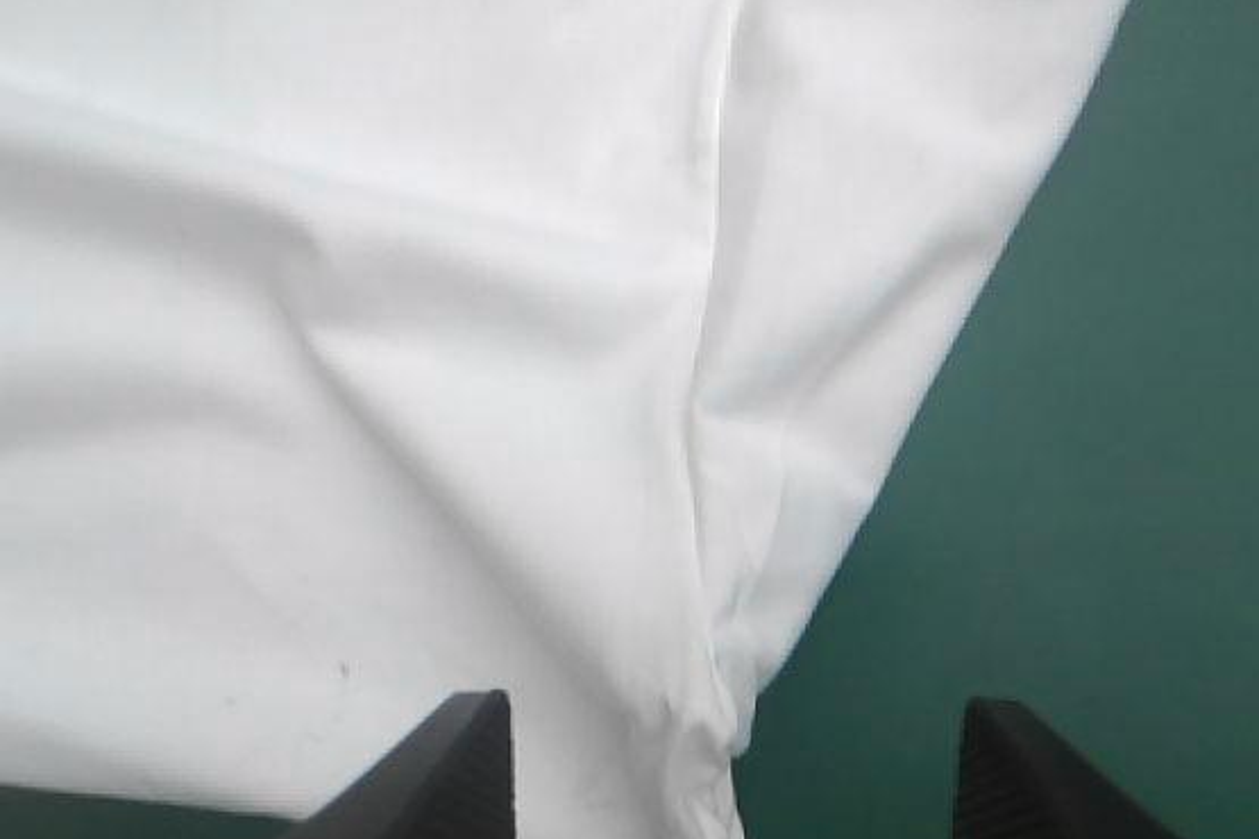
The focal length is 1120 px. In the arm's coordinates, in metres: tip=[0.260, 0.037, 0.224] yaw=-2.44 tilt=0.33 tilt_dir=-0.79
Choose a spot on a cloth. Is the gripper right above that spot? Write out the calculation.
Cloth: pixel (470, 339)
Spot straight below the gripper: (742, 594)
Offset right in the image ≈ -0.065 m
Offset up in the image ≈ 0.060 m
Image right, in the arm's axes = (cos(yaw), sin(yaw)) = (cos(-2.44), sin(-2.44)) = (-0.764, -0.645)
Image up, in the arm's axes = (-sin(yaw), cos(yaw)) = (0.645, -0.764)
Move = offset right × image right + offset up × image up = -0.065 × (-0.764, -0.645) + 0.060 × (0.645, -0.764) = (0.088, -0.004) m
Target = tip + move = (0.260, 0.037) + (0.088, -0.004) = (0.348, 0.033) m
Distance to move = √(0.088² + (-0.004)²) = 0.088 m
Lined up (within 0.02 m)? 0.088 ≥ 0.02, so no
